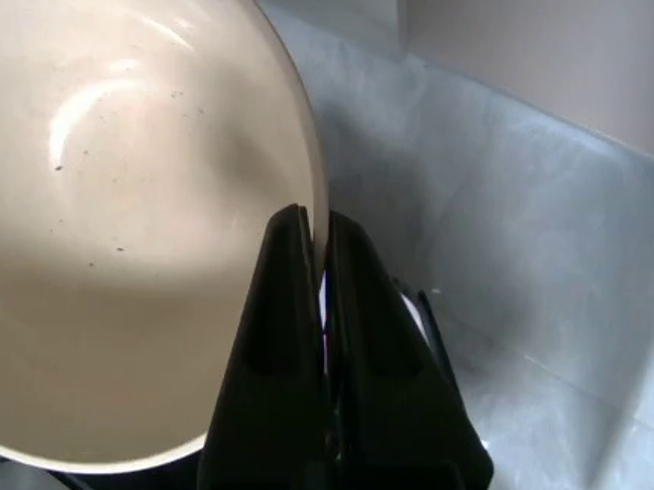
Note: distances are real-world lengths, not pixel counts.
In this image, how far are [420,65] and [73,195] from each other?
1.675 ft

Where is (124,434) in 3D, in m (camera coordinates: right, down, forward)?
(-0.065, 0.062, 0.155)

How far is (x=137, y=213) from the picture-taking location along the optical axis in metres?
0.177

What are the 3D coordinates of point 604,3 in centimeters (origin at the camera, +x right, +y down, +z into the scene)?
(24.6, -21.6, 46.4)

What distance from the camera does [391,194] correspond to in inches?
25.20

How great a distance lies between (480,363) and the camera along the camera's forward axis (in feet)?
2.107

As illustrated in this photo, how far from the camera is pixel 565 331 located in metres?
0.615

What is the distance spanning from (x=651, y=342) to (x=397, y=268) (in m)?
0.291

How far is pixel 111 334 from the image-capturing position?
17.7cm

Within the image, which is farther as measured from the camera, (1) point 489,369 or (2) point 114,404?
(1) point 489,369

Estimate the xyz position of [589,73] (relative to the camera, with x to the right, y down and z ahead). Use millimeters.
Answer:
(239, -158, 477)

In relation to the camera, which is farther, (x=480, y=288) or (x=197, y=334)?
(x=480, y=288)

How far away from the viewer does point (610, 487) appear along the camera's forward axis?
2.069 ft

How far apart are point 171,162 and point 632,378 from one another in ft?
2.041

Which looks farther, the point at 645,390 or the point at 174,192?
the point at 645,390

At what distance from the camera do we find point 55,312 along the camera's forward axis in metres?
0.177

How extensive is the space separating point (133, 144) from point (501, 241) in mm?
525

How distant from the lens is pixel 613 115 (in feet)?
1.573

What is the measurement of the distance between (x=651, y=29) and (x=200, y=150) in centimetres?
46.8

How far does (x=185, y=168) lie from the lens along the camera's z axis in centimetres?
16.9

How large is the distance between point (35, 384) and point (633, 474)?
685mm
